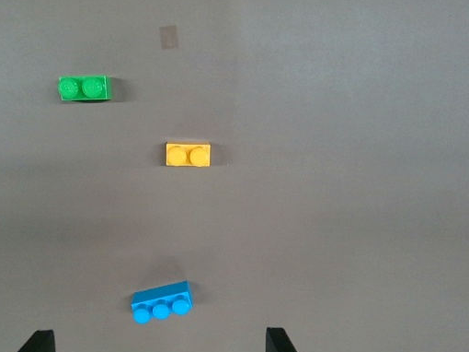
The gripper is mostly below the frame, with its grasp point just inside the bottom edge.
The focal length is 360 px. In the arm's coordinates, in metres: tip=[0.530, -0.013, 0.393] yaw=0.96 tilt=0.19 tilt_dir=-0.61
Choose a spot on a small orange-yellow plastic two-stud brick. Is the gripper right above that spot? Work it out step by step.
Small orange-yellow plastic two-stud brick: pixel (180, 154)
Spot straight below the gripper: (177, 167)
Offset right in the picture ≈ 0.006 m
Offset up in the picture ≈ 0.028 m
Picture right, in the arm's axes = (cos(yaw), sin(yaw)) = (cos(0.96), sin(0.96)) = (0.574, 0.819)
Picture up, in the arm's axes = (-sin(yaw), cos(yaw)) = (-0.819, 0.574)
Move = offset right · picture right + offset up · picture up = 0.006 · (0.574, 0.819) + 0.028 · (-0.819, 0.574) = (-0.019, 0.021) m
Target = tip + move = (0.530, -0.013) + (-0.019, 0.021) = (0.511, 0.008) m
Distance to move = √((-0.019)² + 0.021²) = 0.028 m
Lined up (within 0.02 m)? 0.028 ≥ 0.02, so no
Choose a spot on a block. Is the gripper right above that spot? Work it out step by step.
Block: pixel (156, 302)
Spot straight below the gripper: (177, 167)
Offset right in the picture ≈ -0.038 m
Offset up in the picture ≈ -0.209 m
Picture right, in the arm's axes = (cos(yaw), sin(yaw)) = (cos(0.96), sin(0.96)) = (0.574, 0.819)
Picture up, in the arm's axes = (-sin(yaw), cos(yaw)) = (-0.819, 0.574)
Move = offset right · picture right + offset up · picture up = -0.038 · (0.574, 0.819) + (-0.209) · (-0.819, 0.574) = (0.149, -0.151) m
Target = tip + move = (0.530, -0.013) + (0.149, -0.151) = (0.679, -0.164) m
Distance to move = √(0.149² + (-0.151)²) = 0.212 m
Lined up (within 0.02 m)? 0.212 ≥ 0.02, so no
